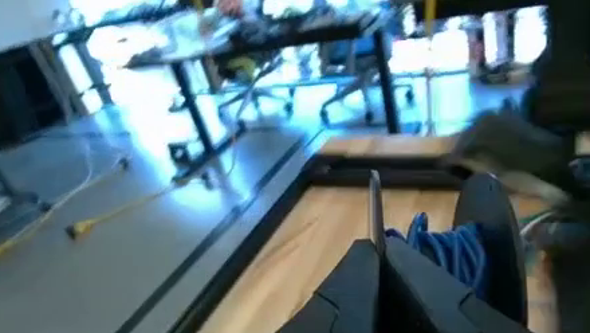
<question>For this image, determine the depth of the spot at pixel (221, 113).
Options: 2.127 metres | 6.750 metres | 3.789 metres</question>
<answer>3.789 metres</answer>
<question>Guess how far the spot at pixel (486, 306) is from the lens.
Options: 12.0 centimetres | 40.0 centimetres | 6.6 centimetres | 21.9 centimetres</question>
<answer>6.6 centimetres</answer>
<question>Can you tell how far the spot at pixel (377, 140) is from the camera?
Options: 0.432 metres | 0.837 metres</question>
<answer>0.837 metres</answer>
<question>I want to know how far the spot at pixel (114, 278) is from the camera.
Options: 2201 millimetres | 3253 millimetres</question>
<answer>2201 millimetres</answer>
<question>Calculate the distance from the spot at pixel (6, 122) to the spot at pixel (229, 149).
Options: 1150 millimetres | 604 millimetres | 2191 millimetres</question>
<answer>2191 millimetres</answer>
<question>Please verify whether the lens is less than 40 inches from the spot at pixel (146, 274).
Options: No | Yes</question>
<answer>No</answer>
